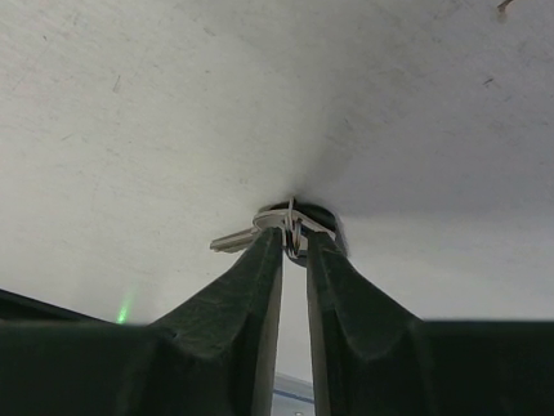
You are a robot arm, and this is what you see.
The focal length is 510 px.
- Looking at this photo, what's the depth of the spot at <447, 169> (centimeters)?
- 12.7 cm
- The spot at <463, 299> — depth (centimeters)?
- 21.2 cm
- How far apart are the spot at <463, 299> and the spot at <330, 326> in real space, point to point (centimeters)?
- 15.2 cm
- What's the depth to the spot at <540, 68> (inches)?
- 3.6 in
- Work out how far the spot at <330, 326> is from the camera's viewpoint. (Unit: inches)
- 3.1 in
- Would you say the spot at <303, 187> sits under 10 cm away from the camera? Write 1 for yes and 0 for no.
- 0
